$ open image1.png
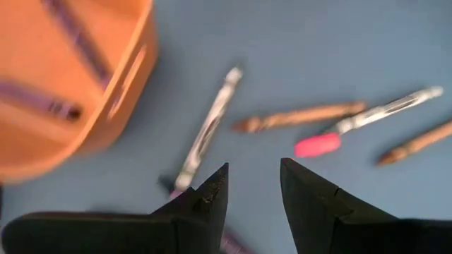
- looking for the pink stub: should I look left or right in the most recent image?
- right
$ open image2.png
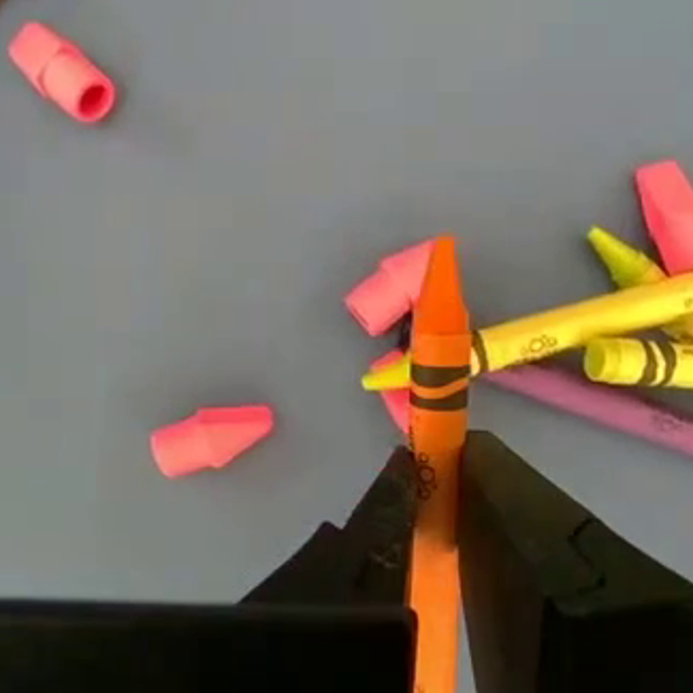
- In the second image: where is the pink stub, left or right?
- left
